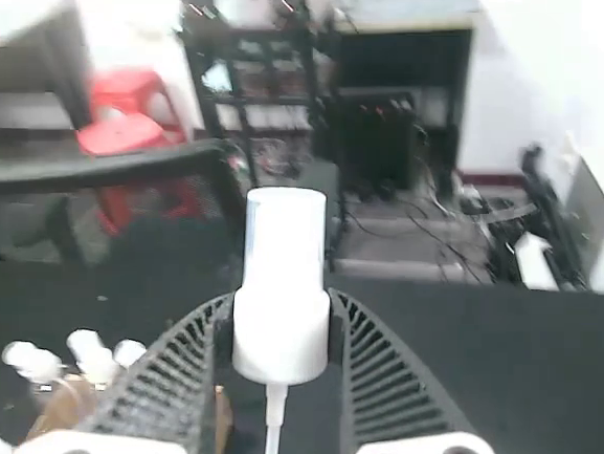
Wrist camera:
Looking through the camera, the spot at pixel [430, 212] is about 155.2 cm away.
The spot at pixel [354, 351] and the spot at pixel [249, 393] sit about 37.1 cm from each other.
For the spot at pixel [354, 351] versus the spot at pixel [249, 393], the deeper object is the spot at pixel [249, 393].
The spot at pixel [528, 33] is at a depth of 137.3 cm.
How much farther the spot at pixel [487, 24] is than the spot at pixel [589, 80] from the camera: 21.9 cm.
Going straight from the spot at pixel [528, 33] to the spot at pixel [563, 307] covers 117.0 cm.
